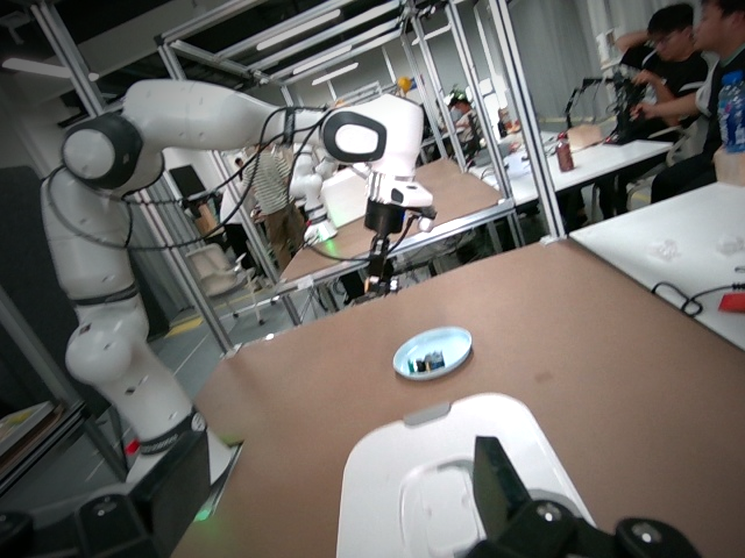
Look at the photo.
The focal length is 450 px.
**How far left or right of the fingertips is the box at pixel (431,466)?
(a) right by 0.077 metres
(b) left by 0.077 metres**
a

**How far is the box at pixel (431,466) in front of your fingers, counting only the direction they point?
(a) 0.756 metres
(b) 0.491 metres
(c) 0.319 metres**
c

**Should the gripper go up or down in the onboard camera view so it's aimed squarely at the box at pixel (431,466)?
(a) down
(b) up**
a

